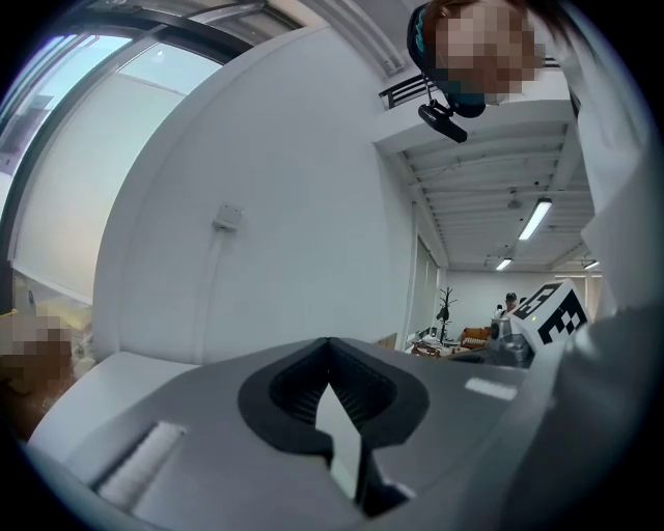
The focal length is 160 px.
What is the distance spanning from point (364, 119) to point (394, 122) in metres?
0.357

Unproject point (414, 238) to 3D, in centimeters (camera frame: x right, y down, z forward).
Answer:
(119.6, -34.9, 204.2)

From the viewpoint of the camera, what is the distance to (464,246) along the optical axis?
336.3cm

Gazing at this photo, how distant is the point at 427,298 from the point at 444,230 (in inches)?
64.85

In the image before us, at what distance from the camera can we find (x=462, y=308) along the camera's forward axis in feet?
11.889

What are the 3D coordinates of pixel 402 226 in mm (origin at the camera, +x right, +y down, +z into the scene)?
(822, -412, 1667)

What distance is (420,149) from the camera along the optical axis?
4.785ft

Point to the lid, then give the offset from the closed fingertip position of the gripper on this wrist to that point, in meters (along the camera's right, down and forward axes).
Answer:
(259, 206), offset (-0.280, -0.271, 0.451)

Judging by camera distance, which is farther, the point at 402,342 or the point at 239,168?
the point at 402,342

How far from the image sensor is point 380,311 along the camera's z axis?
4.072 feet

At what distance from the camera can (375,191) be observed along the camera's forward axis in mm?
1234

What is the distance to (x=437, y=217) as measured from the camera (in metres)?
2.720

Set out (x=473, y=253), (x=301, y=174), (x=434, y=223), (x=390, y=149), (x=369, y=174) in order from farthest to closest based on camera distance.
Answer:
1. (x=473, y=253)
2. (x=434, y=223)
3. (x=390, y=149)
4. (x=369, y=174)
5. (x=301, y=174)

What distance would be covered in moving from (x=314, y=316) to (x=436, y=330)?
4493 millimetres

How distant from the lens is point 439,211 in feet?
8.244

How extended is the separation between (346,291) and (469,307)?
485.2 cm

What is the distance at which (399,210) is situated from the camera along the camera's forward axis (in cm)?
165.6

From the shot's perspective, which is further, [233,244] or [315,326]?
[315,326]
